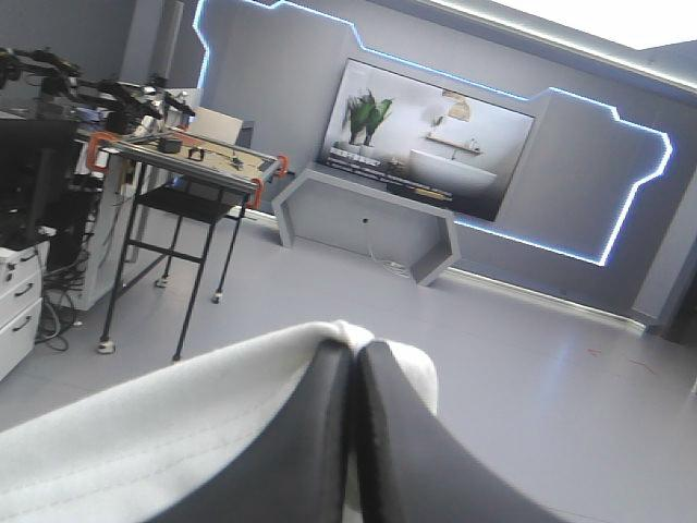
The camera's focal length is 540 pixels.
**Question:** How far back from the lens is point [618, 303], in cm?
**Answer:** 418.4 centimetres

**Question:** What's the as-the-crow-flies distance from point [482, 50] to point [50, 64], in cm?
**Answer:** 282.4 centimetres

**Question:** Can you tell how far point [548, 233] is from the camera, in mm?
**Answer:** 4119 millimetres

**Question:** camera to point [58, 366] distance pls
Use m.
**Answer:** 2.075 metres

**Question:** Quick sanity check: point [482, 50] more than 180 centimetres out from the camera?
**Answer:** Yes

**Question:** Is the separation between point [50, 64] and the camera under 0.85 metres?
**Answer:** No

